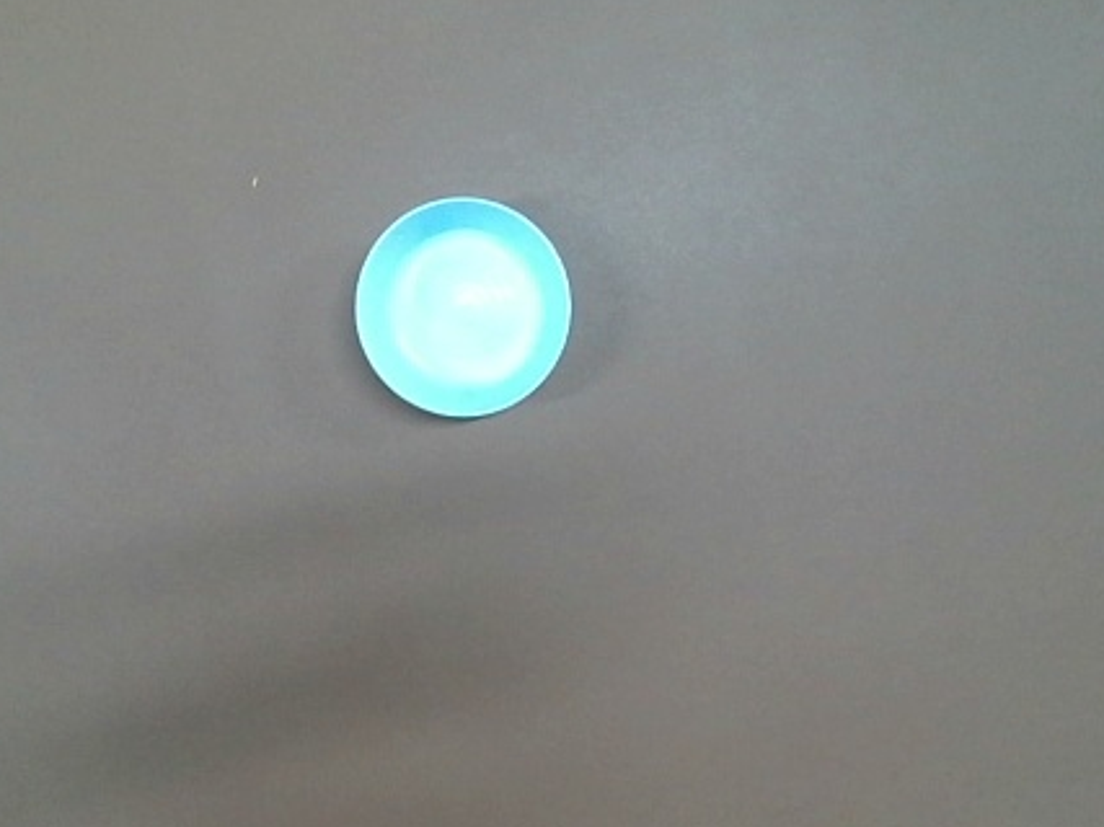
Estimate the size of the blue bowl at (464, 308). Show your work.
Real span ≈ 12.5 cm
Edge pixels: (464, 197), (464, 417)
Span in the image = 417 − 197 = 220 px
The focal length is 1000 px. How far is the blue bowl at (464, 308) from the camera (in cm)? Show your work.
Depth = focal length × real span / span in the image = 1000 × 12.5 / 220 = 56.8 cm
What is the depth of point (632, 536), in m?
0.62
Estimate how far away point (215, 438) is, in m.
0.62
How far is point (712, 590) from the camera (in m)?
0.63
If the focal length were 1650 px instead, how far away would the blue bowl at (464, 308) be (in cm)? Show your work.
Depth = focal length × real span / span in the image = 1650 × 12.5 / 220 = 93.8 cm
